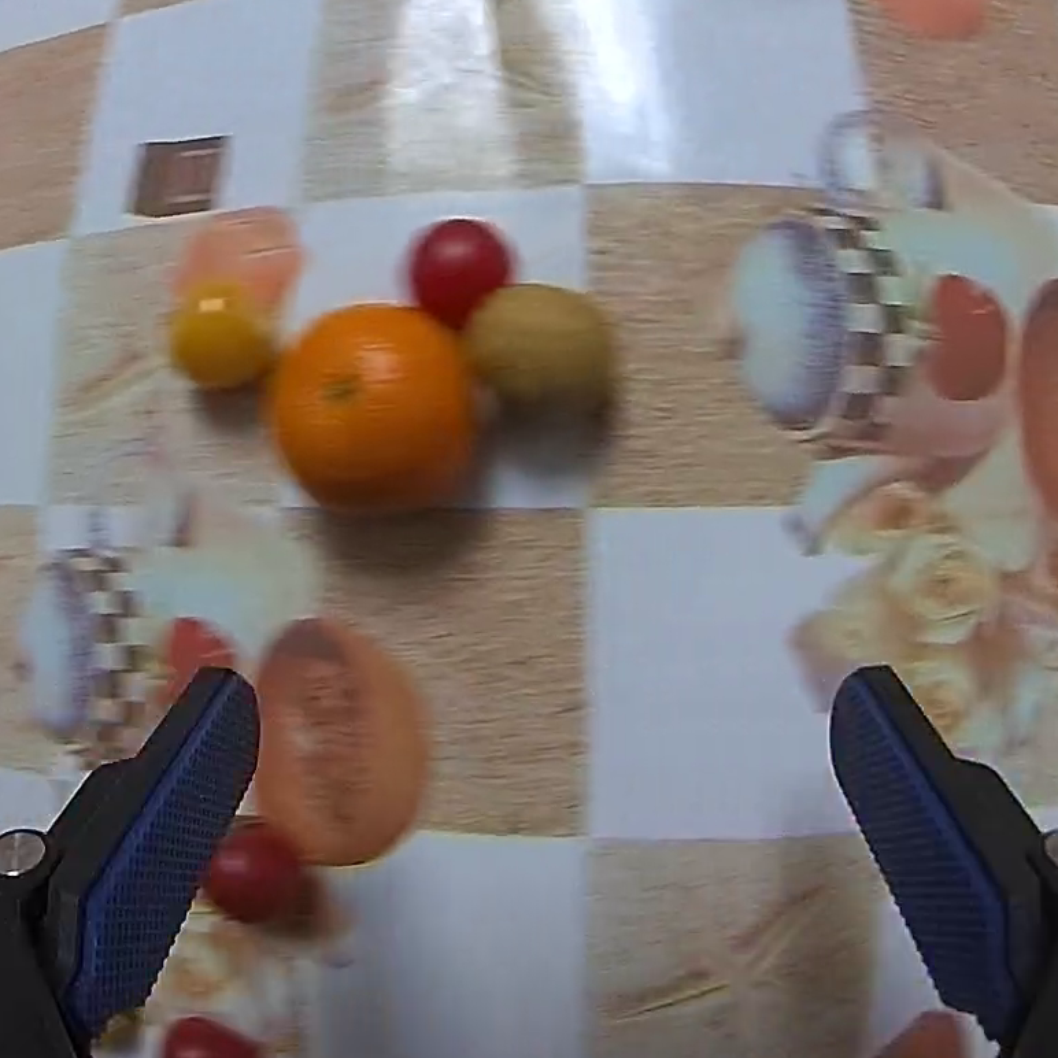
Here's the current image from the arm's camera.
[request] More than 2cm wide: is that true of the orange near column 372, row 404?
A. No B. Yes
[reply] B
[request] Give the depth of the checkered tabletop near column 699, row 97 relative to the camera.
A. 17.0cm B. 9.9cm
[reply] A
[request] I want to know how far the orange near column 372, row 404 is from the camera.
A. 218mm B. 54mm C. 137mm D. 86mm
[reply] C
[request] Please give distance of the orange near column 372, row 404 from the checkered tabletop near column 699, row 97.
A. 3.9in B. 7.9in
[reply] A
